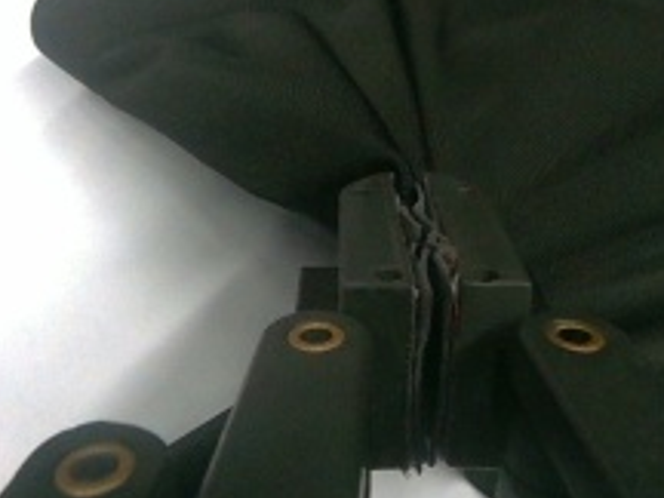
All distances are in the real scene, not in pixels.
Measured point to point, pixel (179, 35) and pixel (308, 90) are 1.5 in apart.
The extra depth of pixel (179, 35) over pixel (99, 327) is 1.1 in.
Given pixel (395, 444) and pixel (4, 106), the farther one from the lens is pixel (4, 106).
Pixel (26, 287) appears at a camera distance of 5.7 in.
